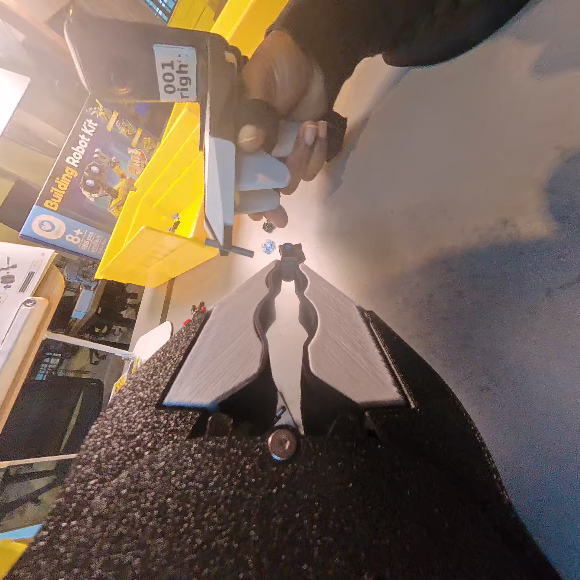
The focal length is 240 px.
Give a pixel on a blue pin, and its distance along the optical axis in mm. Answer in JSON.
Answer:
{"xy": [287, 252], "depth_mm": 159}

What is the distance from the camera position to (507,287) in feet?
0.39

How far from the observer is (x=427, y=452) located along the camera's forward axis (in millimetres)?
55

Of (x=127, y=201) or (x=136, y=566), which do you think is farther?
(x=127, y=201)

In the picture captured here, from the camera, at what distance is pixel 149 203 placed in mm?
556

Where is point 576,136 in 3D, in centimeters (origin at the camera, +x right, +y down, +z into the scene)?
(14.2, -7.6, 12.0)

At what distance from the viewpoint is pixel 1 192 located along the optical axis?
116.5 cm

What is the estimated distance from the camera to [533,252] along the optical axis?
0.12 meters

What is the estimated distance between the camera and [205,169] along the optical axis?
17.1 centimetres

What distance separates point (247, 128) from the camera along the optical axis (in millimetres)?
155

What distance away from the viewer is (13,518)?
2400 millimetres

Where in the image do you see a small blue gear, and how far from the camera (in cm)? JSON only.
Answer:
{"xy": [267, 246], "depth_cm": 27.4}

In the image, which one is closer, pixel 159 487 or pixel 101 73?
pixel 159 487

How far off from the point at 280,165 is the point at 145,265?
330 mm

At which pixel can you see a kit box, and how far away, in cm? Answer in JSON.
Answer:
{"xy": [81, 175], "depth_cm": 49.0}

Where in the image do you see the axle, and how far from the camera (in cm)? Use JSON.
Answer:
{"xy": [241, 250], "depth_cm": 15.7}

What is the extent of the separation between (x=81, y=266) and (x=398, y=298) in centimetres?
204.9

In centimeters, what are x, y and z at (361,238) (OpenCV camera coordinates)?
(5.6, -4.0, 19.1)

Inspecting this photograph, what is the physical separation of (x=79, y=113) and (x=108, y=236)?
0.25 meters

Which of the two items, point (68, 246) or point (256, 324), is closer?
point (256, 324)

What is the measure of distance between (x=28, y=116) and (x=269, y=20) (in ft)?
1.69

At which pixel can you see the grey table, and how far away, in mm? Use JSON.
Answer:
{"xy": [439, 219], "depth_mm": 154}
